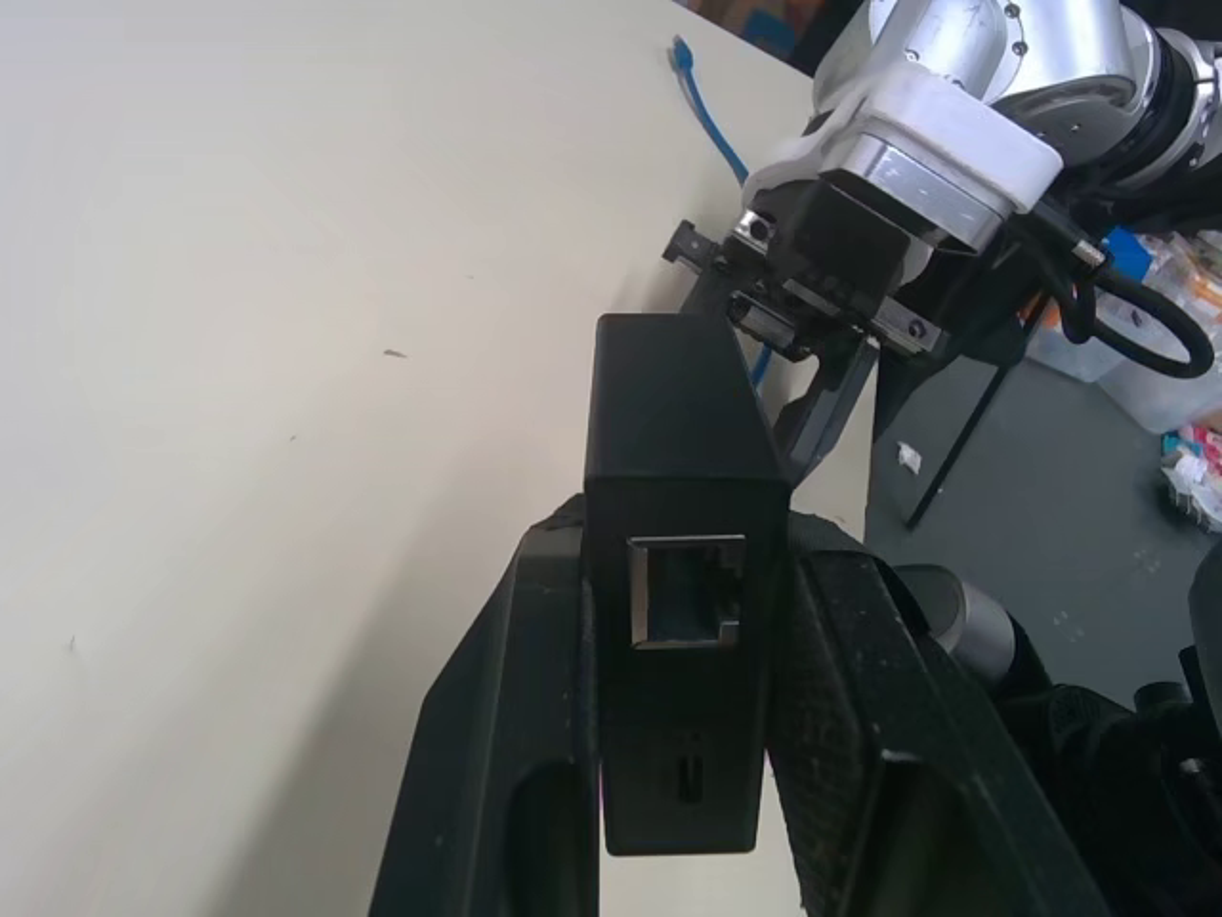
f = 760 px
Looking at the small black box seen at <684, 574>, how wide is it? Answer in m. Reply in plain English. Approximately 0.018 metres.
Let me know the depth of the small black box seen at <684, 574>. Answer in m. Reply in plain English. I'd estimate 0.076 metres.
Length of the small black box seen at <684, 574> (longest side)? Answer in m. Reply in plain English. Maybe 0.071 metres.
